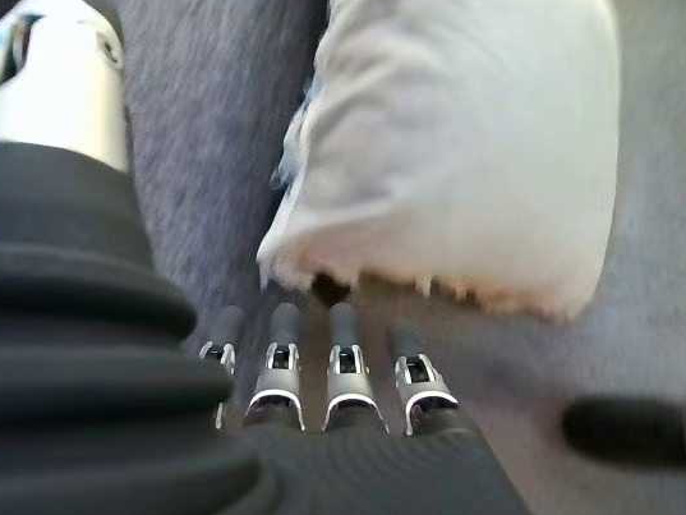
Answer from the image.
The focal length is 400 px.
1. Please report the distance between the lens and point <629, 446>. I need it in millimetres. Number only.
463
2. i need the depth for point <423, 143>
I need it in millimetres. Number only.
288
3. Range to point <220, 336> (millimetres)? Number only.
130
